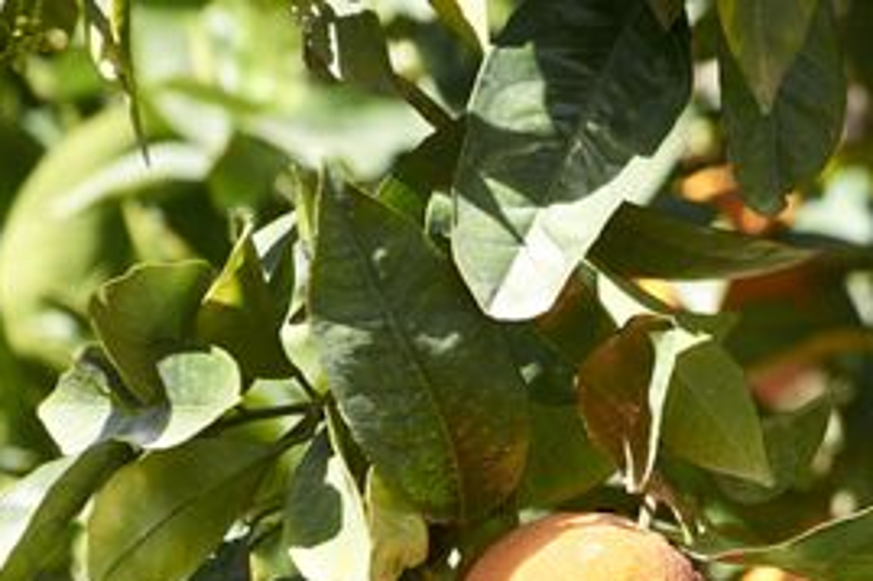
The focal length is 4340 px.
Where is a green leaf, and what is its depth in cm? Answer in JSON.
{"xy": [413, 358], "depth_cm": 111.6}
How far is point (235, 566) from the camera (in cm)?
115.4
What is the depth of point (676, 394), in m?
1.132
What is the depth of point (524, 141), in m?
1.117
